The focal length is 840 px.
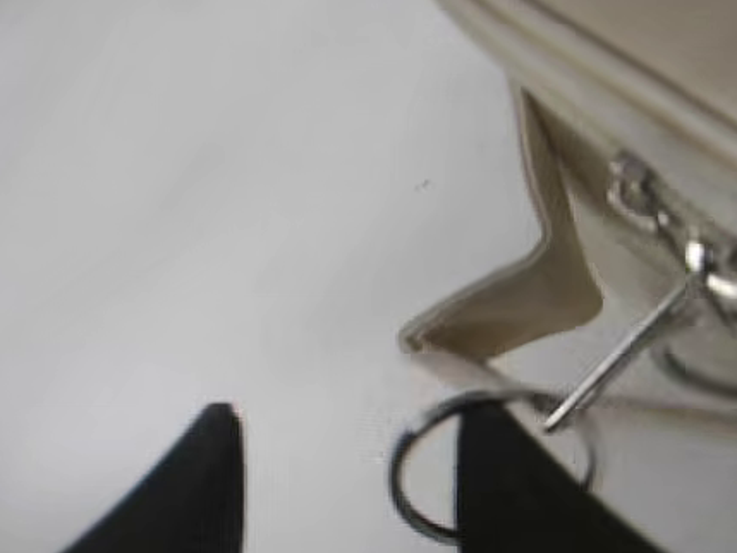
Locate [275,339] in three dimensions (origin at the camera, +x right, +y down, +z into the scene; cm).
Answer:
(-2.9, 2.0, 26.3)

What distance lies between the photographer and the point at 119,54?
334mm

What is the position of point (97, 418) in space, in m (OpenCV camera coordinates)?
(-0.093, 0.049, 0.287)

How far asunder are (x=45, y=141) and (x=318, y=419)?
17.6 cm

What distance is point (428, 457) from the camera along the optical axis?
0.749 feet

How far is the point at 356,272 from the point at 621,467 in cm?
9.6

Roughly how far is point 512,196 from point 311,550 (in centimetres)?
11.4

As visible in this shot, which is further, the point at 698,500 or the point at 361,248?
the point at 361,248

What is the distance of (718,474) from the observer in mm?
194

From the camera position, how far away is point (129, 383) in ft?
0.936

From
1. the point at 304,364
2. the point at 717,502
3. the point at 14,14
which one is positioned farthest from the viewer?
the point at 14,14

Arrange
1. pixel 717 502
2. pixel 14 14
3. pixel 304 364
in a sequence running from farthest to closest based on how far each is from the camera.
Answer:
1. pixel 14 14
2. pixel 304 364
3. pixel 717 502

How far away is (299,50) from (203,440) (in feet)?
0.703

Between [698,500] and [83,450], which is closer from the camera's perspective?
[698,500]

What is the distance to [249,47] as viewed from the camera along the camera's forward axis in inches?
12.01

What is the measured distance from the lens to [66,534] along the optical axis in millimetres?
279

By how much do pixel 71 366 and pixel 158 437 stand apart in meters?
0.050

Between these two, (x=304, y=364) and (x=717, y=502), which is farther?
(x=304, y=364)

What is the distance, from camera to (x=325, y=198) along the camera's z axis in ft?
0.885

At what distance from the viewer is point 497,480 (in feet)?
0.313

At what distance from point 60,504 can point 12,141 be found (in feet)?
0.502

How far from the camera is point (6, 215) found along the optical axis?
1.106ft

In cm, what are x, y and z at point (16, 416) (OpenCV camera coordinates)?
(-12.8, 5.1, 30.5)
